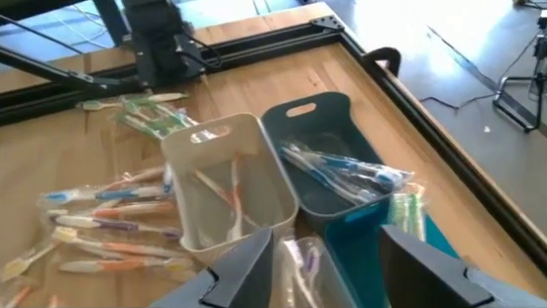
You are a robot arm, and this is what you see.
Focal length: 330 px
Which direction, right or left, gets the dark grey bin at (316, 123) over to the whitish bin at (223, 187)?

Left

To get the dark grey bin at (316, 123) onto the whitish bin at (223, 187), is the required image direction down or up?

Down

